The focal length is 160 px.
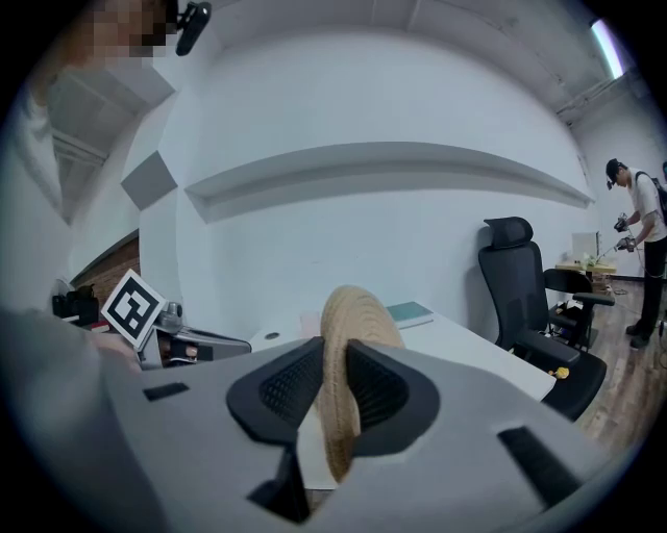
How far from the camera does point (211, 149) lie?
1.753 feet

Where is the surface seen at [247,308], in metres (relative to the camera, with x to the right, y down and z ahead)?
(-0.434, 0.230, 0.708)

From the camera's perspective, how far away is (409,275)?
2.300 feet

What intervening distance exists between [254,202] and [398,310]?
841 mm

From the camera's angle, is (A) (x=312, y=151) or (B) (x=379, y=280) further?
(B) (x=379, y=280)

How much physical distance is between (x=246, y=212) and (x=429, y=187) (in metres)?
0.936

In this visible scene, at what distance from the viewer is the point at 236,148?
21.03 inches

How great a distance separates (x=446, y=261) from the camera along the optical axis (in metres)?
0.699

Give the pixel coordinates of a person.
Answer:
(648,198)

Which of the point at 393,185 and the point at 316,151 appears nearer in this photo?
the point at 316,151

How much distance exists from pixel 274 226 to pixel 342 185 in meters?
0.371

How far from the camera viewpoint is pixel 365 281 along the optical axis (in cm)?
70.3

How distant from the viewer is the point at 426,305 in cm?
70.3

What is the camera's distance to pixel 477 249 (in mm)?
696

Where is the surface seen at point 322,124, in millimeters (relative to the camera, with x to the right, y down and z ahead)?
(-51, -575, 529)

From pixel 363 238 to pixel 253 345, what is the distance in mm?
645

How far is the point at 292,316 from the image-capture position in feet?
2.322

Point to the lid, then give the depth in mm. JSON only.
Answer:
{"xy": [345, 343], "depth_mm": 110}

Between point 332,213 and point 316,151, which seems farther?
point 332,213
